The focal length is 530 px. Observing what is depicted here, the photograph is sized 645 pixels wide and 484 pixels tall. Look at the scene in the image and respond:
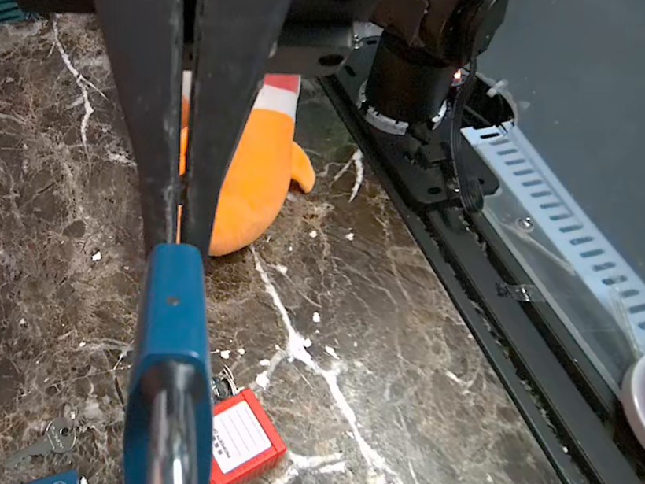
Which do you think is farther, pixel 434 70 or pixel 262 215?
pixel 434 70

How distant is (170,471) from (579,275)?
0.402 m

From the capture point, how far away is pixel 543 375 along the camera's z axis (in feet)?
1.233

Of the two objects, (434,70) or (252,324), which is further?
(434,70)

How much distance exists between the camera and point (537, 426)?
1.159 ft

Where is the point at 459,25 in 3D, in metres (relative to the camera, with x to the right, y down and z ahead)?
(0.086, -0.137, 0.406)

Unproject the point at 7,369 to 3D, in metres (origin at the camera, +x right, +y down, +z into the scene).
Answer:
(-0.194, 0.075, 0.290)

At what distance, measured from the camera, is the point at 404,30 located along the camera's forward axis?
0.409 m

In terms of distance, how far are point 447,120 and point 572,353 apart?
0.200m

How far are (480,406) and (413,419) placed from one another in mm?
43

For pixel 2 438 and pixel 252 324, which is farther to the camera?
pixel 252 324

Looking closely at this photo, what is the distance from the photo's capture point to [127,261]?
14.06 inches

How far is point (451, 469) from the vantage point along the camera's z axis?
0.324m

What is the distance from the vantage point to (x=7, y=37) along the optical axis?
482 mm

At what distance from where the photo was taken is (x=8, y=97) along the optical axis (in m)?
0.431

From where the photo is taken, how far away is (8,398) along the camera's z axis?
0.280m

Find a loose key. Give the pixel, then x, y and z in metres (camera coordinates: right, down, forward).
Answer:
(51, 441), at (-0.152, 0.107, 0.271)

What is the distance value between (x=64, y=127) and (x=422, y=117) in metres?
0.299
